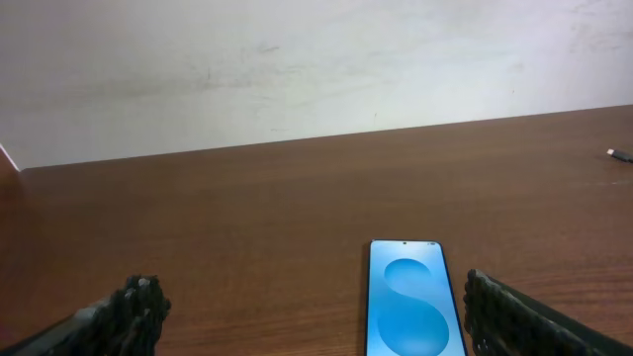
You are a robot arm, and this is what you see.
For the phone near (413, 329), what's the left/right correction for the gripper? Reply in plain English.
Seen from the wrist camera, the phone near (413, 329) is offset from the fingertips by 7.8 centimeters to the right.
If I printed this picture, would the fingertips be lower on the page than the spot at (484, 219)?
Yes.
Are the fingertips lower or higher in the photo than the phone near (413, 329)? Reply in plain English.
The fingertips are higher in the photo.
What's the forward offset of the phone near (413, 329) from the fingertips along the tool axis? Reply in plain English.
Along the tool axis, the phone near (413, 329) sits beyond the tool tip by 10.6 centimeters.
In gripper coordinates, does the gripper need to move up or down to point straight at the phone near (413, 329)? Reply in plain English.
In the gripper's own frame, the vertical direction toward the phone near (413, 329) is down.
